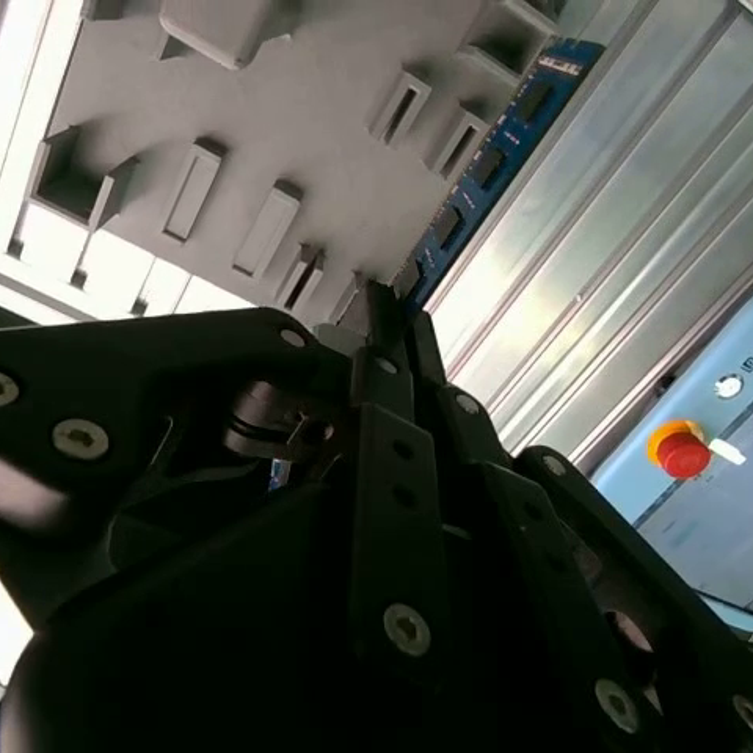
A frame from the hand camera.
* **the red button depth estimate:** 0.384 meters
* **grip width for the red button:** 0.029 meters
